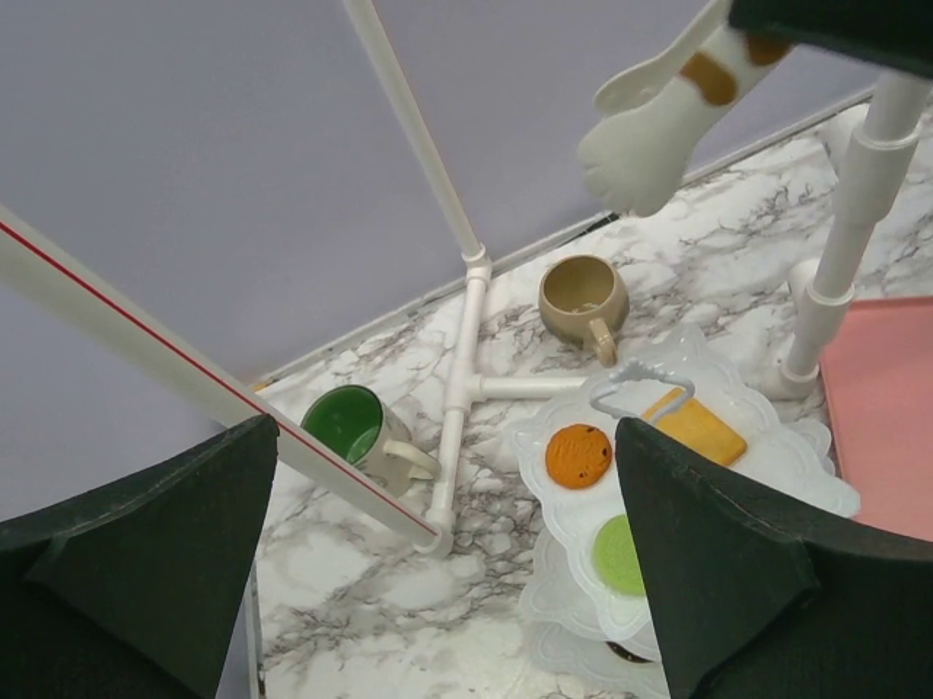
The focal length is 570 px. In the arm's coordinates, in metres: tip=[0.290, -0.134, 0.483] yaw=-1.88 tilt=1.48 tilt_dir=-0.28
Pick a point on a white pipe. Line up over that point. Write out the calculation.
White pipe: at (37, 268)
Going straight down, the gripper lands at: (613, 650)
Gap right in the image ≈ -0.155 m
Gap up in the image ≈ 0.078 m
Image right, in the arm's axes = (cos(yaw), sin(yaw)) = (cos(-1.88), sin(-1.88)) = (-0.304, -0.953)
Image up, in the arm's axes = (-sin(yaw), cos(yaw)) = (0.953, -0.304)
Move = gap right · image right + gap up · image up = -0.155 · (-0.304, -0.953) + 0.078 · (0.953, -0.304) = (0.121, 0.124) m
Goal = tip + move = (0.290, -0.134) + (0.121, 0.124) = (0.411, -0.010) m
Length of the move = √(0.121² + 0.124²) = 0.173 m
Already lined up (within 0.02 m)? 0.173 ≥ 0.02, so no
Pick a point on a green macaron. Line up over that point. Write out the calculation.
Green macaron: at (614, 549)
Going straight down, the gripper lands at: (613, 650)
Gap right in the image ≈ 0.027 m
Gap up in the image ≈ 0.022 m
Image right, in the arm's axes = (cos(yaw), sin(yaw)) = (cos(-1.88), sin(-1.88)) = (-0.304, -0.953)
Image up, in the arm's axes = (-sin(yaw), cos(yaw)) = (0.953, -0.304)
Move = gap right · image right + gap up · image up = 0.027 · (-0.304, -0.953) + 0.022 · (0.953, -0.304) = (0.013, -0.032) m
Goal = tip + move = (0.290, -0.134) + (0.013, -0.032) = (0.303, -0.166) m
Length of the move = √(0.013² + (-0.032)²) = 0.035 m
Already lined up (within 0.02 m)? 0.035 ≥ 0.02, so no
